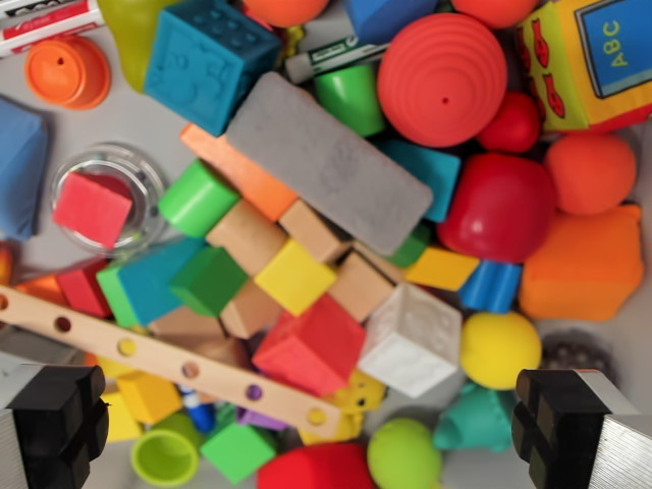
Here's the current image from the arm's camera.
> Estimate depth: the teal embossed cube.
29.0 cm.
> What distance is point (556, 142) from the camera at?
36.2 cm.
> I want to know how far the yellow cube at (294, 276) is from the camera.
37.2 cm.
> What depth would a depth sensor at the camera report for the soft ABC cube?
30.3 cm.
> I'd like the distance from the camera to the yellow ball at (498, 349).
38.7 cm.
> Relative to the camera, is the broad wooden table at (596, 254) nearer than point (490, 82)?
Not found.
